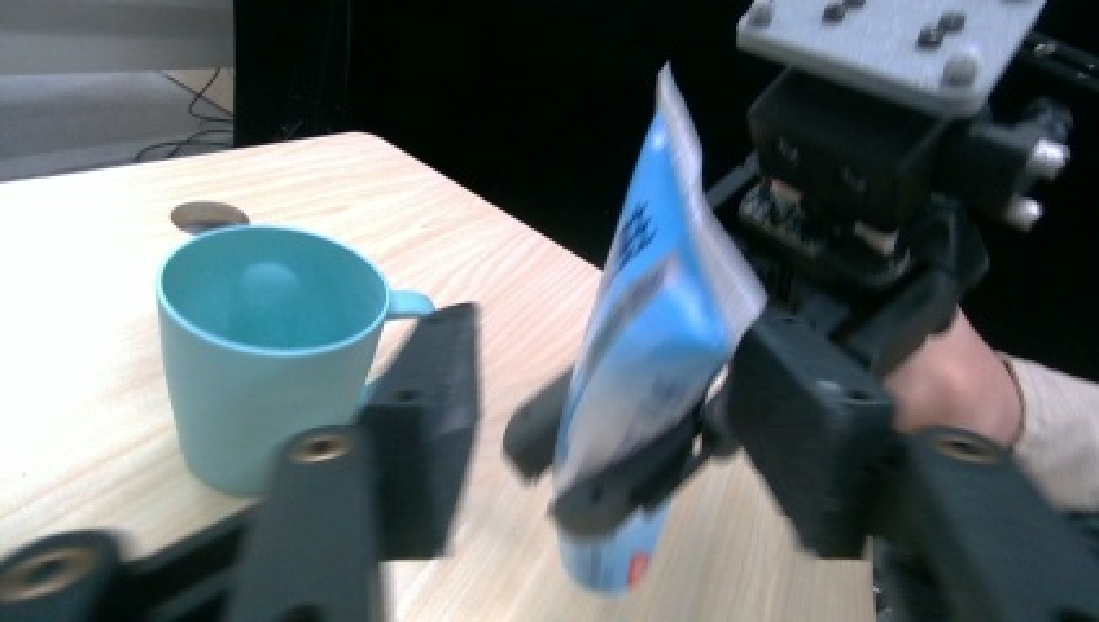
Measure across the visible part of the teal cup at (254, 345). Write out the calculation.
Actual size ≈ 11.0 cm
Endpoints: (181, 445), (330, 242)
Apparent size = √((330 − 181)² + (445 − 242)²) = 252 px
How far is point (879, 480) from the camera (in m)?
0.068
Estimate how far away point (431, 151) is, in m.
1.264
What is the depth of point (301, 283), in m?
0.279
